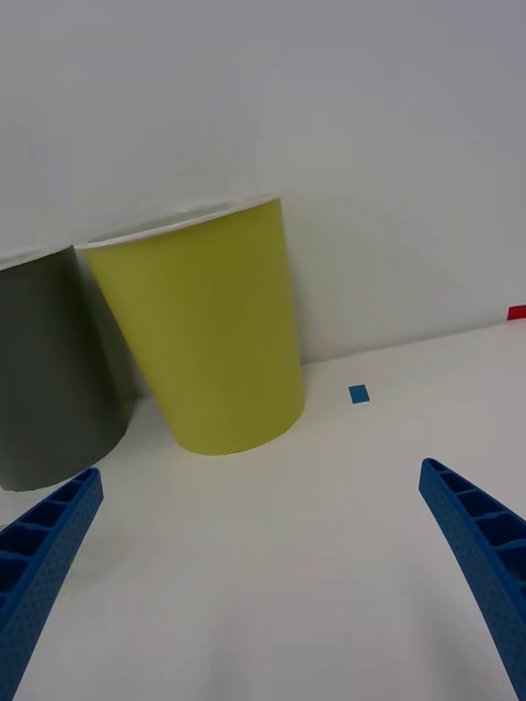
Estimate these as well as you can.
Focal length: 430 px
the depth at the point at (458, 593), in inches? Around 10.0 inches.
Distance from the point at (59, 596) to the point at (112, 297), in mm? The distance is about 242 millimetres.
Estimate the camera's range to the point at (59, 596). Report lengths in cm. I'd estimate 32.0 centimetres.
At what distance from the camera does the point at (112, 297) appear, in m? The camera is 0.383 metres from the point at (112, 297).
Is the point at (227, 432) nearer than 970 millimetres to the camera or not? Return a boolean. True
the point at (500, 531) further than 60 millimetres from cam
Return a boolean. True
